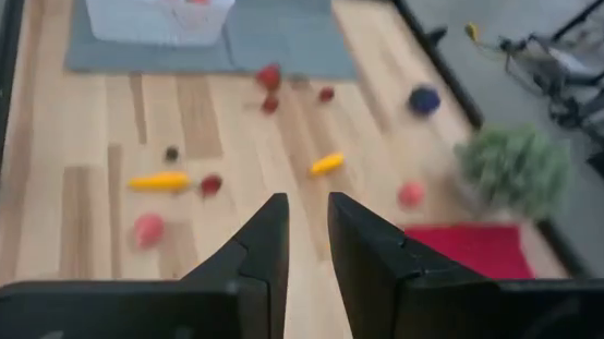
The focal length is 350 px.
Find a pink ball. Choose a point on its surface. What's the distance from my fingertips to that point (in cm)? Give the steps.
Where the fingertips would meet: at (309, 205), depth ≈ 10.9 cm
Pink ball: at (148, 226), depth ≈ 34.2 cm
Forward = object depth - fingertip depth = 34.2 - 10.9 = 23.3 cm
Right of the fingertips ≈ -13.3 cm
Down from the fingertips ≈ 6.1 cm
Distance = √(forward² + right² + down²) = √(23.3² + (-13.3)² + 6.1²) = 27.5 cm
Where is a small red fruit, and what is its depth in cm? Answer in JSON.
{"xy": [269, 73], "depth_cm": 52.5}
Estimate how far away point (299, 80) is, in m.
0.573
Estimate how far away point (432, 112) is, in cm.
62.9
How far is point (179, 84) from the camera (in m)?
0.485
